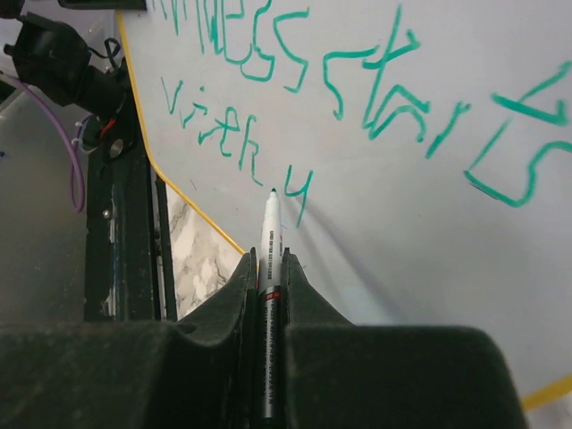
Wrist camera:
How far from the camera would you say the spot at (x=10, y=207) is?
I'd say 66.5 cm.
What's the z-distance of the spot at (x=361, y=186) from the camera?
Approximately 17.1 cm.
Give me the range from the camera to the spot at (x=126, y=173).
I'd estimate 49.9 cm.
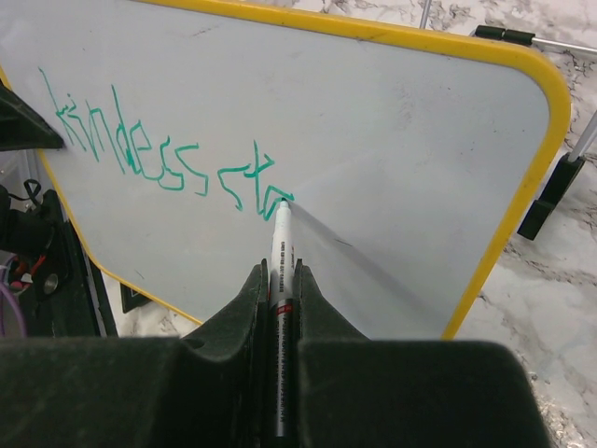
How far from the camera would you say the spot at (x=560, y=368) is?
I'd say 25.8 cm.
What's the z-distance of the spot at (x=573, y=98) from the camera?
Approximately 31.7 cm.
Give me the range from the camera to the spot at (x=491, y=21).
I'd estimate 37.9 cm.
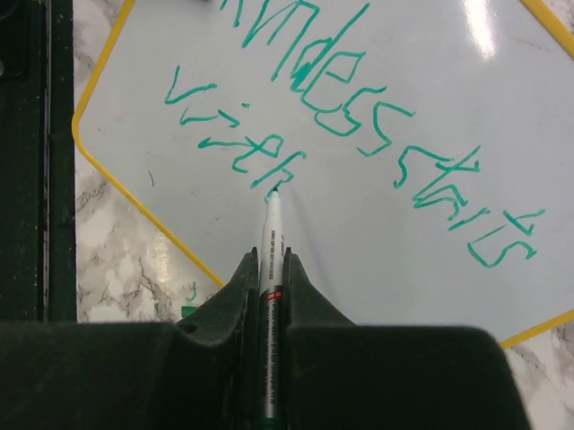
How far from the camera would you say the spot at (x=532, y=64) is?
I'd say 16.2 cm.
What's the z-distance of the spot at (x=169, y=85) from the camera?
Approximately 24.6 cm.
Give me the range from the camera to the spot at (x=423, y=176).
I'd estimate 19.3 cm.
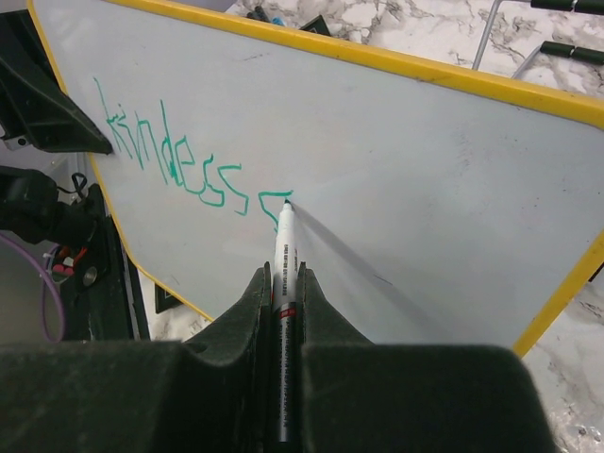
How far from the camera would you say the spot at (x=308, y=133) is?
I'd say 16.9 cm.
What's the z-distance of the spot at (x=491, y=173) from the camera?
Approximately 13.0 cm.
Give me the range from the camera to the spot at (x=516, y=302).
I'd estimate 15.2 cm.
